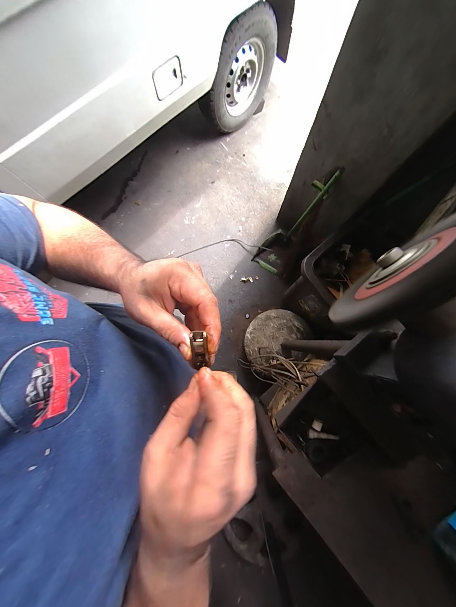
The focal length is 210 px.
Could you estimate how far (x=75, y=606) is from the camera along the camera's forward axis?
0.141 metres

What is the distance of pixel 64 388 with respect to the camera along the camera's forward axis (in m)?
0.186

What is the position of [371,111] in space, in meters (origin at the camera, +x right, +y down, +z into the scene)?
(0.464, -0.618, 0.678)

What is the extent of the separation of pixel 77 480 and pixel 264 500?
55.35 inches

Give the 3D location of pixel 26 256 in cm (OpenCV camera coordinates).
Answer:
(-23.6, -5.5, 24.6)

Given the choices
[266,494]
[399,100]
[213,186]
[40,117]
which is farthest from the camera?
[213,186]

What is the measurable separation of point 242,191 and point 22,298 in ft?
6.110

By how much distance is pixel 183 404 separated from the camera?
0.161 meters

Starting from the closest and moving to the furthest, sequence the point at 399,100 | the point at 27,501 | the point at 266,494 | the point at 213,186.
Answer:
the point at 27,501, the point at 399,100, the point at 266,494, the point at 213,186

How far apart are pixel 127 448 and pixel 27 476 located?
0.084 metres

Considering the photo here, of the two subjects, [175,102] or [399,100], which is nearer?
[399,100]

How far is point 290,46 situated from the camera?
1.613 meters

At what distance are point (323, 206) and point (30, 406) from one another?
46.31 inches

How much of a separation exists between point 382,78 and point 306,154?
1.269 feet

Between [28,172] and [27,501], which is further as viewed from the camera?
[28,172]

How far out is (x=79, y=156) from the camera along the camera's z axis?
3.402 ft

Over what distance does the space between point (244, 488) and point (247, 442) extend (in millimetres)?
25

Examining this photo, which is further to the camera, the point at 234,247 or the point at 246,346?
the point at 234,247

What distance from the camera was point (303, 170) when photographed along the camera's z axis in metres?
1.068

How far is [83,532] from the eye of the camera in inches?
6.23

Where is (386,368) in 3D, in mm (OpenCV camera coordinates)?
(196, 80, 261)

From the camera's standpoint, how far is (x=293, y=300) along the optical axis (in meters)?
1.191

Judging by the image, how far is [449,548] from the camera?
0.456 meters
